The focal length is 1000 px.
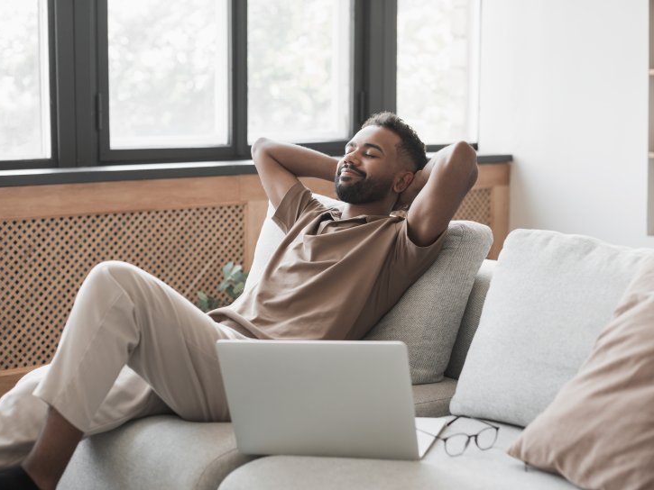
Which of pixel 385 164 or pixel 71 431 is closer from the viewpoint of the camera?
pixel 71 431

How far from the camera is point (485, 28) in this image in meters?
5.06

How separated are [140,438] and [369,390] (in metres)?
0.58

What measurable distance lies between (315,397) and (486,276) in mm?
766

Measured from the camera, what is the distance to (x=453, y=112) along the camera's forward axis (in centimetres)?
516

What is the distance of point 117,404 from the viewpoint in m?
2.19

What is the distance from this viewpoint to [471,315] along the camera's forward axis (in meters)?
2.44

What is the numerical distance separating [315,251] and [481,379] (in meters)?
0.62

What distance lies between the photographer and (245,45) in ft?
14.1

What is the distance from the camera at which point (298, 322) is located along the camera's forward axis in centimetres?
244

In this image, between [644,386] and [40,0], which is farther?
[40,0]

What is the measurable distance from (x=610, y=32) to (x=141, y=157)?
2.13m

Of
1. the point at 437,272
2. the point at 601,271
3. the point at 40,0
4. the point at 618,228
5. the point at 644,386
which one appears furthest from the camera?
the point at 618,228

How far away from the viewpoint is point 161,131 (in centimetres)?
416

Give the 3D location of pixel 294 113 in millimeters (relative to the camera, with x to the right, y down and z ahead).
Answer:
(-148, -602, 4558)

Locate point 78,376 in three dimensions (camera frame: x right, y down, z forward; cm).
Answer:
(-50, 26, 200)

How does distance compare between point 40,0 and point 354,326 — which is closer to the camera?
point 354,326

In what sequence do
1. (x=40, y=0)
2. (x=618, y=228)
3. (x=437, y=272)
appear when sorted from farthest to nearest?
(x=618, y=228) → (x=40, y=0) → (x=437, y=272)

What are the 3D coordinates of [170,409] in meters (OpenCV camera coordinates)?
(-0.36, 0.38, 2.29)

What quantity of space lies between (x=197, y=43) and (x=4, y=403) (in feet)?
7.91

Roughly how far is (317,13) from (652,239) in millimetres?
1808

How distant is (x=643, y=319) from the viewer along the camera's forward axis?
1804 mm

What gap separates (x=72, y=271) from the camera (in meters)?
3.64
